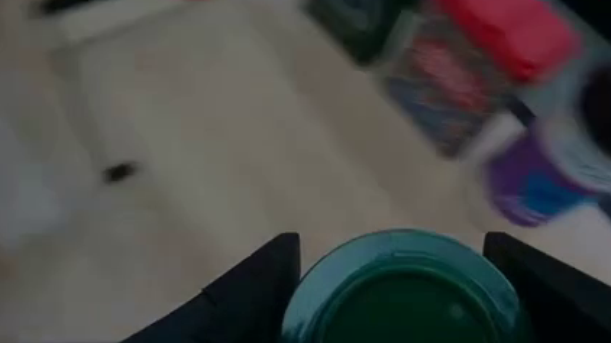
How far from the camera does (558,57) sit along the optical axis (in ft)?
0.657

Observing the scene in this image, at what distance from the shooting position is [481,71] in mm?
208

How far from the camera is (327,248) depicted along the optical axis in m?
0.231

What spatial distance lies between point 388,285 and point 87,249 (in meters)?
0.325

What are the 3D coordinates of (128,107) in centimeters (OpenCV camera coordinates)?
(-8.7, -3.1, 24.0)

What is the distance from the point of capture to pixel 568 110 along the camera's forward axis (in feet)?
0.582

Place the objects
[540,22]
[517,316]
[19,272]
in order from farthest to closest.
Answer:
[19,272] > [540,22] > [517,316]

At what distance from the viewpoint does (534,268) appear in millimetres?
79

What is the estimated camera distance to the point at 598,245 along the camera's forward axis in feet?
0.863

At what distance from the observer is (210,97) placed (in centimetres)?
25.1

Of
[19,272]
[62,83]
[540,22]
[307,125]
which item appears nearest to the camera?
[540,22]

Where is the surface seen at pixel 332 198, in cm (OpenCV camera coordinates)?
(1.4, 1.4, 24.3)

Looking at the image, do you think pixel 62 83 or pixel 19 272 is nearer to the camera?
pixel 19 272

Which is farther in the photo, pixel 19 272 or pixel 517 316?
pixel 19 272

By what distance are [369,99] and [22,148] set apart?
10.77 inches

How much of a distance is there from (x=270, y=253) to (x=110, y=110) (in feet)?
0.580

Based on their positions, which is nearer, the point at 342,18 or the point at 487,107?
the point at 487,107

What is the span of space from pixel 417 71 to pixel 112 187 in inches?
10.02

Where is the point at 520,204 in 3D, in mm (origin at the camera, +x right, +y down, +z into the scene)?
(102, 16, 215)

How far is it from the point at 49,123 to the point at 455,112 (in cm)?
31.7

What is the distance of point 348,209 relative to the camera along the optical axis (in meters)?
0.242

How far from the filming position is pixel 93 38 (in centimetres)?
25.4

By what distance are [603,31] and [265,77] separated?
2032 millimetres
